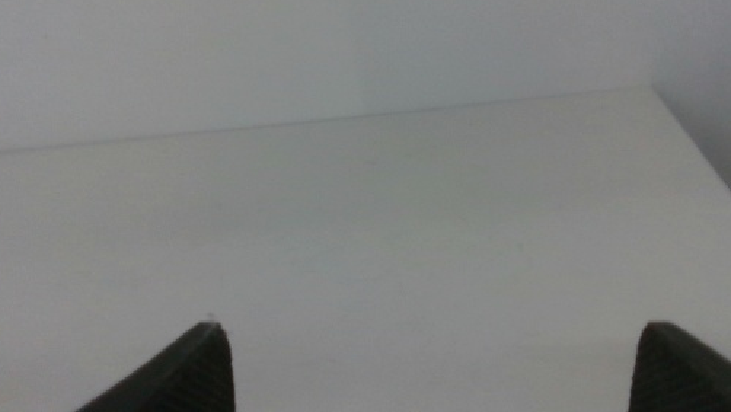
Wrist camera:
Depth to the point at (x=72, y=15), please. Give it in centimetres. 60 centimetres
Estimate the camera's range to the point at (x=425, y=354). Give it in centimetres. 37 centimetres
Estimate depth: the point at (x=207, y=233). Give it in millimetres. 505 millimetres
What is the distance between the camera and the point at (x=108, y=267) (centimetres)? 48 centimetres
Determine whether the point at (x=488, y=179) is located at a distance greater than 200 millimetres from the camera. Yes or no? Yes
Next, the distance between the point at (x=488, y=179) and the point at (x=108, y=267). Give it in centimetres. 29 centimetres
